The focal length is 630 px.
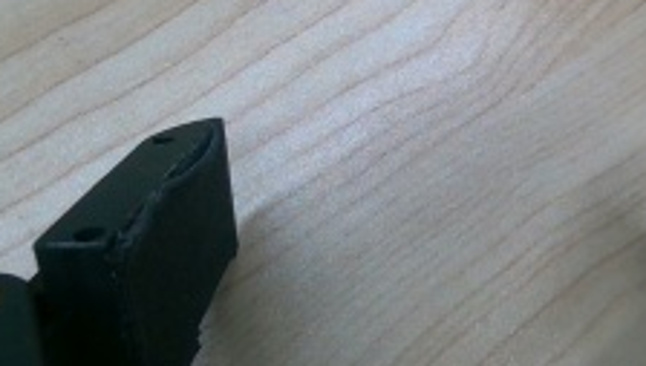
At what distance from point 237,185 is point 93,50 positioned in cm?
4.2

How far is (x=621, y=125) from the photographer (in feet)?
0.351

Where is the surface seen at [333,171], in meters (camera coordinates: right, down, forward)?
(0.002, -0.002, 0.110)

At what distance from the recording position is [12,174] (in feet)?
0.381

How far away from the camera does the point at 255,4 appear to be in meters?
0.127

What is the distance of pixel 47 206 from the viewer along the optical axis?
11.3 centimetres

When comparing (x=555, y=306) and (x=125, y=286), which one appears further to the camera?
(x=555, y=306)

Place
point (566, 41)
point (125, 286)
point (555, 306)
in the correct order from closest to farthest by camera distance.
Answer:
point (125, 286)
point (555, 306)
point (566, 41)

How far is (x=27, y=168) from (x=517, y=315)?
3.43 inches

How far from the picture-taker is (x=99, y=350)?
71 millimetres

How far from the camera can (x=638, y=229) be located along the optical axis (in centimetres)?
9.9

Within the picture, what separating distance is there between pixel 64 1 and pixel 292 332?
0.083 m

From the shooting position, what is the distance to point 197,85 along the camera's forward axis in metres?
0.120

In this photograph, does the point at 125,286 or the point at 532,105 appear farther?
the point at 532,105

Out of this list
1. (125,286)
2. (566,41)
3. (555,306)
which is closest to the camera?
(125,286)

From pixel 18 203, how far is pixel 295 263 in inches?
1.92

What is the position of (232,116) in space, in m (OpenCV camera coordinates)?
(-0.016, -0.012, 0.116)

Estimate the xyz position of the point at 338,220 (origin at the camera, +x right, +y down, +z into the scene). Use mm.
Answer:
(3, 6, 106)

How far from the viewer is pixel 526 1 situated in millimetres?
120

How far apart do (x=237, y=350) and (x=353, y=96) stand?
48 millimetres

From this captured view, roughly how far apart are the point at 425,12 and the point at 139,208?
74 mm

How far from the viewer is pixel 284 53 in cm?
12.1
